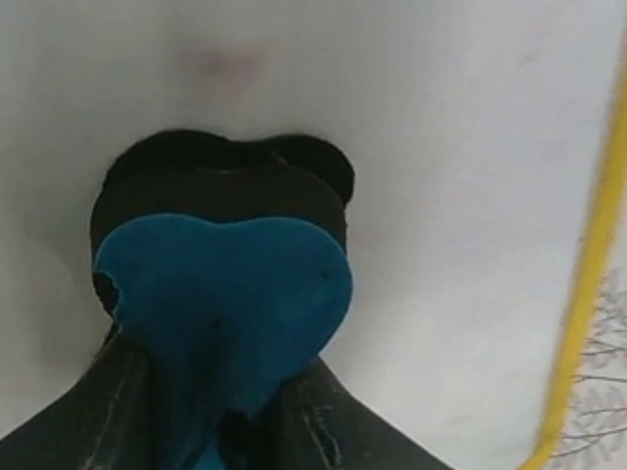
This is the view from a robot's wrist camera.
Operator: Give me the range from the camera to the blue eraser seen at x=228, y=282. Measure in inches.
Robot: 4.4 inches
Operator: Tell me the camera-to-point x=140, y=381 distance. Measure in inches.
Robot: 4.6 inches
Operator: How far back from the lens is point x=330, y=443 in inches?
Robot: 3.7 inches
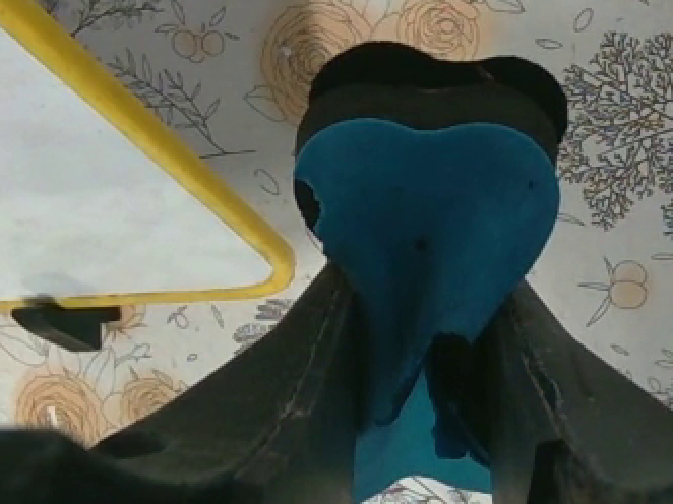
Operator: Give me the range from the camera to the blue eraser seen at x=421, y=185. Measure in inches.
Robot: 4.5 inches
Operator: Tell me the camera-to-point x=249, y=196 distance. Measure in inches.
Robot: 11.9 inches
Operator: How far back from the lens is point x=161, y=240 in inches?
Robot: 9.7 inches
